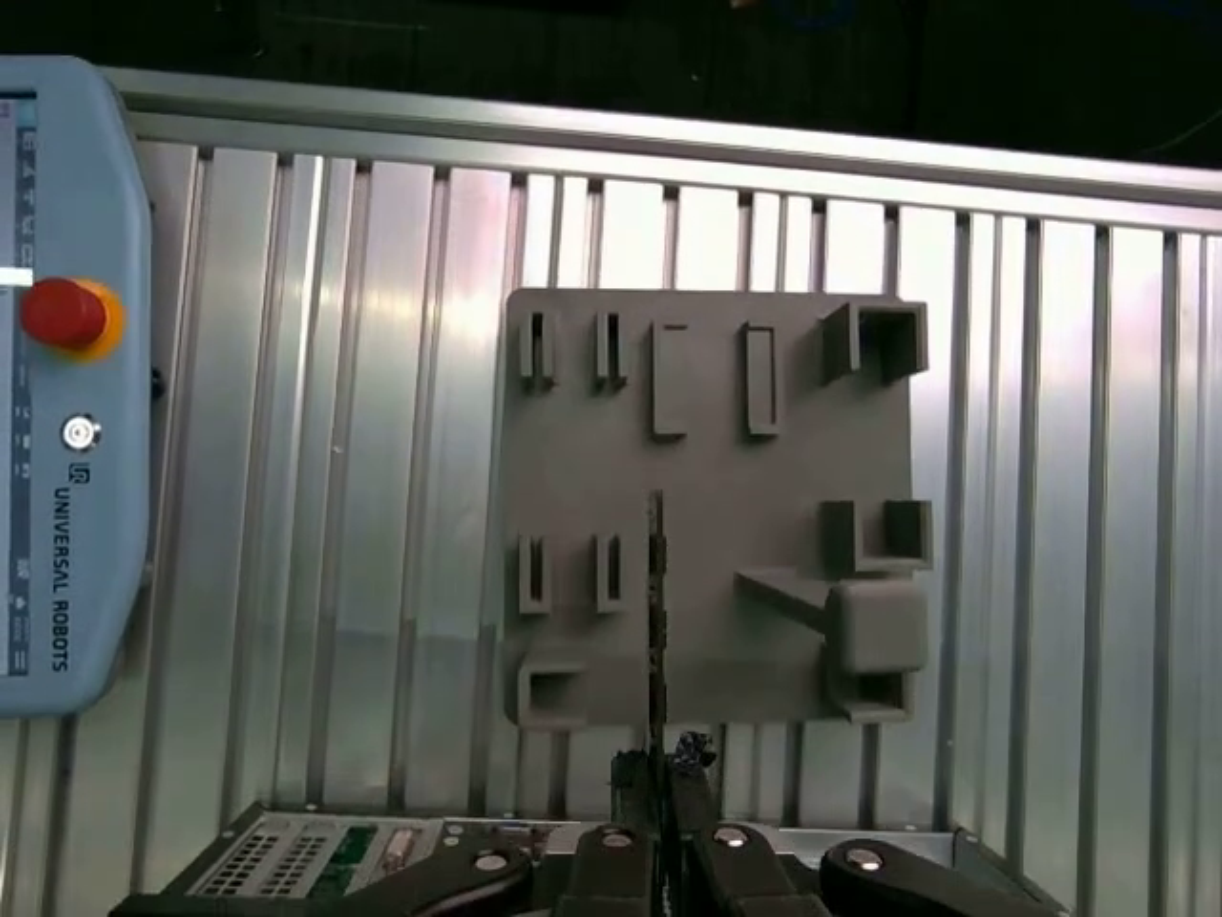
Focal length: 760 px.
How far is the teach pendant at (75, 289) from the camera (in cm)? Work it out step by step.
Physical size ≈ 29.0 cm
Edge pixels: (75, 58), (75, 711)
Size in the image = 711 - 58 = 653 px
Depth = focal length × physical size / size in the image = 760 × 29.0 / 653 = 33.8 cm
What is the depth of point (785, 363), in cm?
38.5
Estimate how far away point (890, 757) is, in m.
0.387
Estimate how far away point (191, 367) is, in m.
0.373
